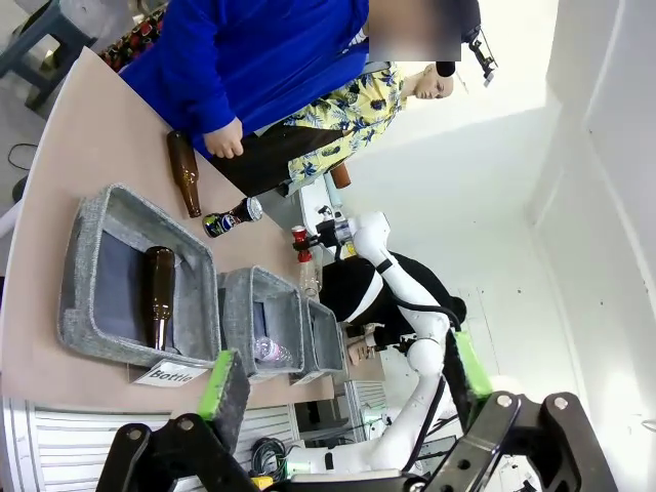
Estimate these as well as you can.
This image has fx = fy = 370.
Prompt: What's the depth to pixel x=236, y=298?
Response: around 70.5cm

Prompt: Could you check which is nearer to the camera, pixel x=262, y=76 or pixel x=287, y=168?
Response: pixel x=262, y=76

Prompt: What's the straight distance from pixel x=236, y=298 over to pixel x=35, y=63?
Response: around 130.9cm

